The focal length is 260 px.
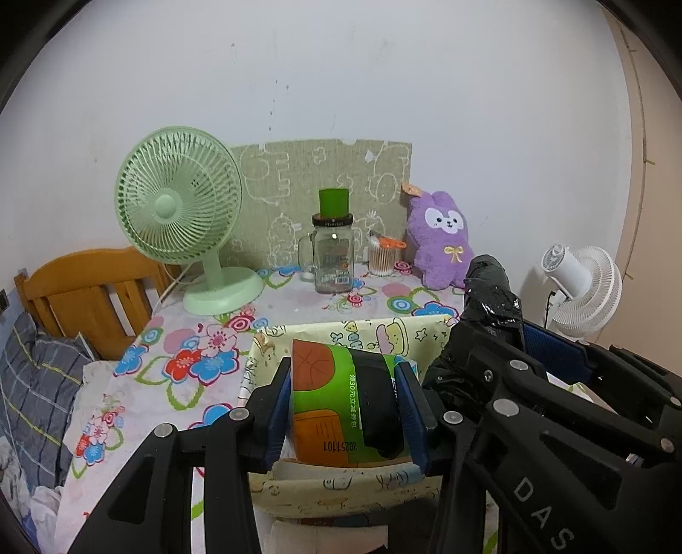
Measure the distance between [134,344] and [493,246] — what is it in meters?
0.855

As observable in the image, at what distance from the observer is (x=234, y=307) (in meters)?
0.439

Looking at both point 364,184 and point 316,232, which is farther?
point 364,184

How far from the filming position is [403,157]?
0.499m

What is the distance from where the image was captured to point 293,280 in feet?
1.754

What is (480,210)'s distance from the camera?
575 mm

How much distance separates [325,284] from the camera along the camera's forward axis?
0.470 meters

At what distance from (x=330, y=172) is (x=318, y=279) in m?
0.232

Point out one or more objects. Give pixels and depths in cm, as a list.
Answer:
- mint-green desk fan [179,213]: 29.3 cm
- soft green-and-orange plastic-wrapped pack [341,405]: 9.3 cm
- pale yellow cartoon-printed fabric bin [341,336]: 24.4 cm

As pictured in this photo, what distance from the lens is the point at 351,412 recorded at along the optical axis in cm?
9.2

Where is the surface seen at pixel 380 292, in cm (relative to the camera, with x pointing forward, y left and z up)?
(48.8, -6.7, 1.1)

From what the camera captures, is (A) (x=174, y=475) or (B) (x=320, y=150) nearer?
(A) (x=174, y=475)

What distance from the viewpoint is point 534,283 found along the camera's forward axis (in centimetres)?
71.6

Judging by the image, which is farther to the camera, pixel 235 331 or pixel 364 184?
pixel 364 184

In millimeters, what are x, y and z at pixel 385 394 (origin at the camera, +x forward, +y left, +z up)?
(101, -17, -39)

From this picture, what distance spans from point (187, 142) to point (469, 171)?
0.580m

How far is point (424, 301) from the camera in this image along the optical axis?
17.97 inches

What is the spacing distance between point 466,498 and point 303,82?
602mm
